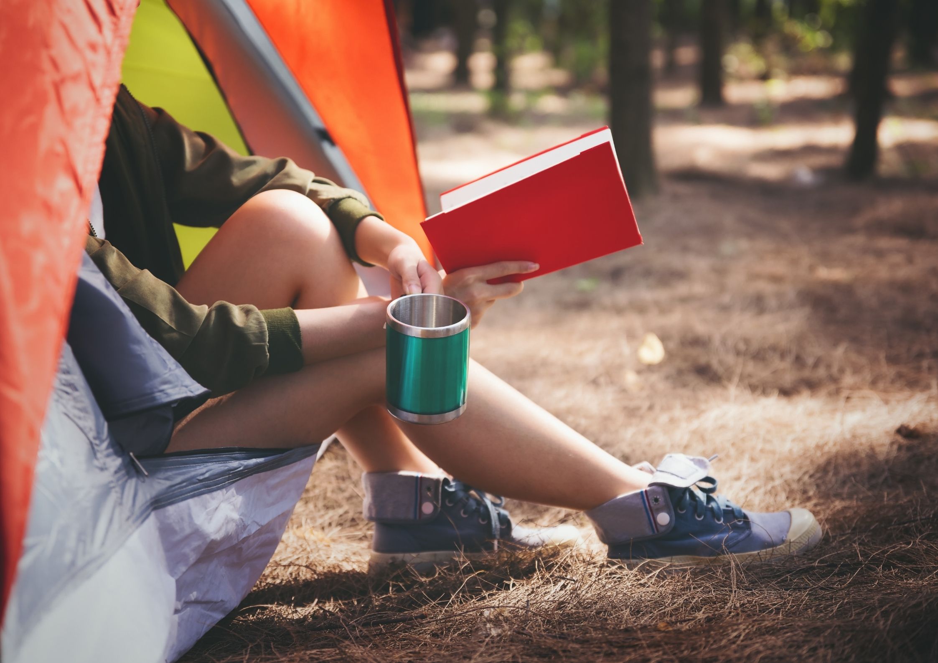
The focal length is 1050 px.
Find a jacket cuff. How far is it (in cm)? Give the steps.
Pixel: (350, 222)
Opposite edges: (345, 198), (358, 263)
Span in the image = sqrt((358 - 345)^2 + (263 - 198)^2) = 66 px
Actual span ≈ 7.4 cm
Distance = focal length * actual span / span in the image = 1050 * 7.4 / 66 = 117.7 cm
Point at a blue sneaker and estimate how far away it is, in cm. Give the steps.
Pixel: (695, 523)
Opposite edges: (586, 512), (821, 533)
Span in the image = sqrt((821 - 586)^2 + (533 - 512)^2) = 236 px
Actual span ≈ 25.0 cm
Distance = focal length * actual span / span in the image = 1050 * 25.0 / 236 = 111.2 cm
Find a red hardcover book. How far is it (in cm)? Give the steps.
Pixel: (539, 211)
Opposite edges: (430, 239), (624, 189)
Span in the image = sqrt((624 - 430)^2 + (239 - 189)^2) = 200 px
Actual span ≈ 19.6 cm
Distance = focal length * actual span / span in the image = 1050 * 19.6 / 200 = 102.9 cm
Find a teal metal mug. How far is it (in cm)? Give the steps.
Pixel: (427, 358)
Opposite edges: (426, 423), (428, 294)
Span in the image = sqrt((428 - 426)^2 + (423 - 294)^2) = 129 px
Actual span ≈ 11.6 cm
Distance = focal length * actual span / span in the image = 1050 * 11.6 / 129 = 94.4 cm
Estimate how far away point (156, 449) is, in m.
0.940
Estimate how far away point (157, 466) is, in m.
0.941
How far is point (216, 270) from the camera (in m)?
1.110
